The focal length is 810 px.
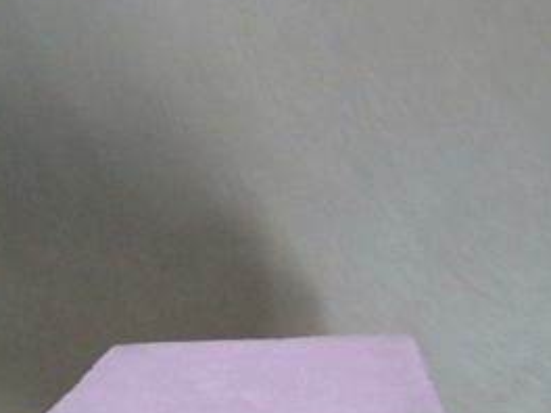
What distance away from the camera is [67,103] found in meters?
0.235

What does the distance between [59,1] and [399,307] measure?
13.3 centimetres

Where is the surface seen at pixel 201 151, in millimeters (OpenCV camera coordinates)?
(-21, -16, 235)

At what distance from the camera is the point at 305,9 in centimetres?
23.5

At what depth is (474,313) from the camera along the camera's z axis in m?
0.235

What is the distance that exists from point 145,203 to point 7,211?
3.9 centimetres

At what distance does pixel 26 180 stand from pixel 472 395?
144mm

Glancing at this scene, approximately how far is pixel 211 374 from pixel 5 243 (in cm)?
11.8

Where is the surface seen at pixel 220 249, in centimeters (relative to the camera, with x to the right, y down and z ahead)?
(-1.6, 1.2, 23.5)

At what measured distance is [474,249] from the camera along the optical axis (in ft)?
0.770

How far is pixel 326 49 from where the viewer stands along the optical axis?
235mm

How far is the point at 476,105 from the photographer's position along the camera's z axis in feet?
0.771

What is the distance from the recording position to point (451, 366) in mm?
234

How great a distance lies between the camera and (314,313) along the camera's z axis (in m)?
0.235

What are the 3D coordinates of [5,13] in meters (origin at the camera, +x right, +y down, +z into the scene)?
(-0.078, -0.056, 0.235)

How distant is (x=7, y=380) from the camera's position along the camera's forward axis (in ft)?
0.771

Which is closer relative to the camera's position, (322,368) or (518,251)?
(322,368)

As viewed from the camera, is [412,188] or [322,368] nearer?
[322,368]

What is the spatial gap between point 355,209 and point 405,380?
0.357 ft

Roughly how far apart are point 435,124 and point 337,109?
0.095 ft
